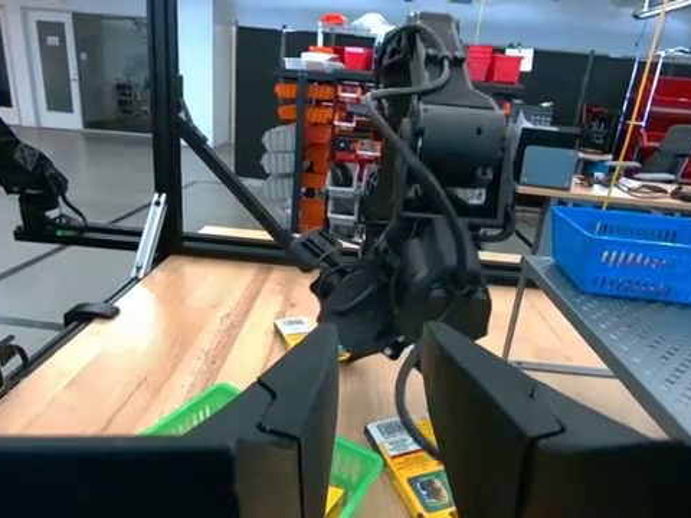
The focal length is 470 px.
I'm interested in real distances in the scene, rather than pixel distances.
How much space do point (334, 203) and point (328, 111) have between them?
1.856 feet

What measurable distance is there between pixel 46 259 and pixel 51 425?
9.272ft

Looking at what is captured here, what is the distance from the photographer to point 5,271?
99.81 inches

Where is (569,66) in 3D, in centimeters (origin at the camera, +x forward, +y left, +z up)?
(475.4, -227.5, 195.6)

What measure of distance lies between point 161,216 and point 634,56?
17.849ft

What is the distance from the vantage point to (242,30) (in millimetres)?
4458

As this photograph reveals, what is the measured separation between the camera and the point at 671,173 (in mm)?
3356

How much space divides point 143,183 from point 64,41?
2.064 m

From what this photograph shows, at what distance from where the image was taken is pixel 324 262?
1.441ft

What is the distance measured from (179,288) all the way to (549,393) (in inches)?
25.94

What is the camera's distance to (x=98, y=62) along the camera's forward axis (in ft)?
15.517

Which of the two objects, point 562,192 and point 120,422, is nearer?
point 120,422

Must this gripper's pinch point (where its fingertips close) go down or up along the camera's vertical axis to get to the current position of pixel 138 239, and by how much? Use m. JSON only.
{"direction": "up", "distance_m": 0.053}

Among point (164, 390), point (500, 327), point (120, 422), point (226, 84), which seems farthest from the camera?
point (226, 84)

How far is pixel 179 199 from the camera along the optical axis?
788 mm

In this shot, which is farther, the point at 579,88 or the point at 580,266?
the point at 579,88

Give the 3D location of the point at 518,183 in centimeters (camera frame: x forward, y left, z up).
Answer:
(232.3, -86.0, 37.5)

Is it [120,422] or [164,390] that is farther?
[164,390]

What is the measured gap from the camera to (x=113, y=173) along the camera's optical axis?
4.191 metres

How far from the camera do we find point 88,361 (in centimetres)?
47.9

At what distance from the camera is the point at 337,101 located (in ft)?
8.044

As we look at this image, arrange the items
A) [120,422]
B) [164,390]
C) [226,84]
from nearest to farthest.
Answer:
[120,422], [164,390], [226,84]

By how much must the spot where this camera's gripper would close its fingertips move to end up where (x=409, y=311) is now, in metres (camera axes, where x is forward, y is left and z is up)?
(0.214, -0.036, -0.017)

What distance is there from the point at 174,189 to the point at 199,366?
386 mm

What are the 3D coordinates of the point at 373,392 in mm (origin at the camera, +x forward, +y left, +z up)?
(483, -29, -139)

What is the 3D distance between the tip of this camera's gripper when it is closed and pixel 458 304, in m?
0.214

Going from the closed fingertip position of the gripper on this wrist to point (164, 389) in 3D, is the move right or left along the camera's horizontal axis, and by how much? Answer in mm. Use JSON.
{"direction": "left", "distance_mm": 187}
